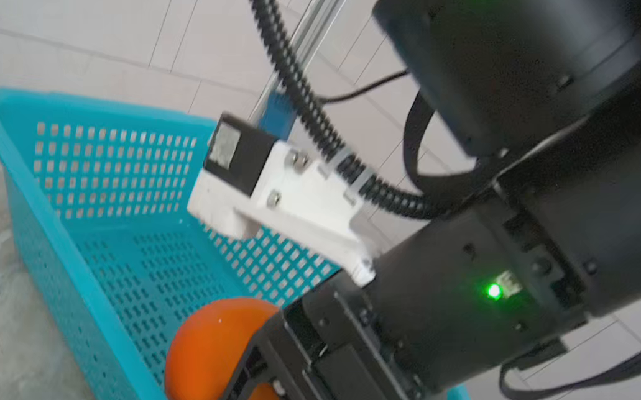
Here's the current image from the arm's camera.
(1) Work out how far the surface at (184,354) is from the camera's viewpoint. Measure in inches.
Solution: 7.8 in
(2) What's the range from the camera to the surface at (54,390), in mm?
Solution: 231 mm
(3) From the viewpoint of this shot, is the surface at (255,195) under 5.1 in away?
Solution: No
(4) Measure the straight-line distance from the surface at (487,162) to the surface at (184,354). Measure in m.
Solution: 0.153 m
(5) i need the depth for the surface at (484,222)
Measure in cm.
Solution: 15.3 cm
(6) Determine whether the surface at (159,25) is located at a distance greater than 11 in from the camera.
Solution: Yes
